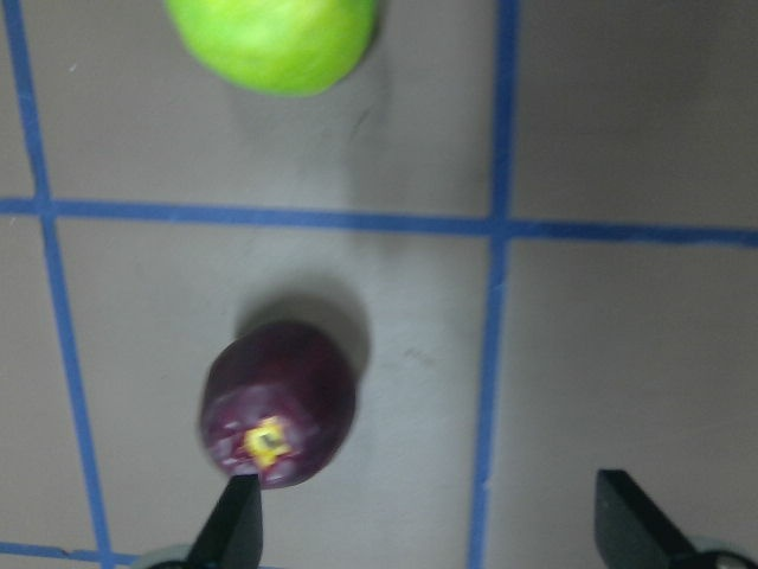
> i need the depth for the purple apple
Around 249 mm
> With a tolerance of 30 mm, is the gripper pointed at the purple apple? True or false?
False
